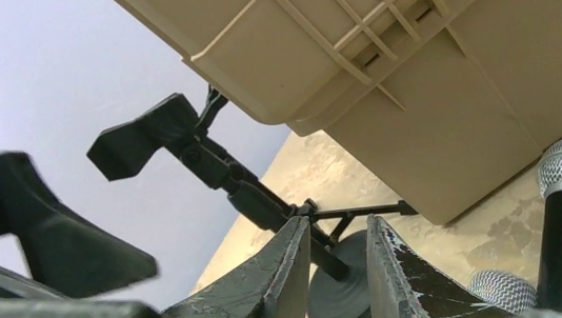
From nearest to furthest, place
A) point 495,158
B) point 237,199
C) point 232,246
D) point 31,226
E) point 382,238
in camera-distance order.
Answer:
point 382,238
point 31,226
point 495,158
point 237,199
point 232,246

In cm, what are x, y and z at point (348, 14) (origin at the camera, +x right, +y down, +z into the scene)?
(3.3, -7.0, 21.9)

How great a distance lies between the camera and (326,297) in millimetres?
414

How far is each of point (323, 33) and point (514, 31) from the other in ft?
0.472

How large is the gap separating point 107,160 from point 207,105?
0.120 metres

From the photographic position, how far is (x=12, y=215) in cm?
29.3

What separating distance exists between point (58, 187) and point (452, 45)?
62.1 cm

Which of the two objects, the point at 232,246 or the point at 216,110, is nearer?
the point at 216,110

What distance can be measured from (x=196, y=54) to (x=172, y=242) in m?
0.595

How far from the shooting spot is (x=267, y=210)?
427 millimetres

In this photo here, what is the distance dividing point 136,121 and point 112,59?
0.488 metres

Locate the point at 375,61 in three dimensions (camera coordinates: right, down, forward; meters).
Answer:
(0.053, -0.055, 0.254)

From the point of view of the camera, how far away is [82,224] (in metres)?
0.285

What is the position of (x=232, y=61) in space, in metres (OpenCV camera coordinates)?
(-0.023, -0.048, 0.232)

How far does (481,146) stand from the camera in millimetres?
327

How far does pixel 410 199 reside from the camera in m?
0.354

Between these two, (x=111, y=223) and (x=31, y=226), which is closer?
(x=31, y=226)

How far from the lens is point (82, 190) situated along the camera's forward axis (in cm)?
72.8

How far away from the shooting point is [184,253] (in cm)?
78.8

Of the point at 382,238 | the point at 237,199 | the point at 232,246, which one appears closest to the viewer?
the point at 382,238

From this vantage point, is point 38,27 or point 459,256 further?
point 38,27

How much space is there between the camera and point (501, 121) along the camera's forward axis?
1.041 ft

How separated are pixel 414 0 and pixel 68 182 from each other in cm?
63.8
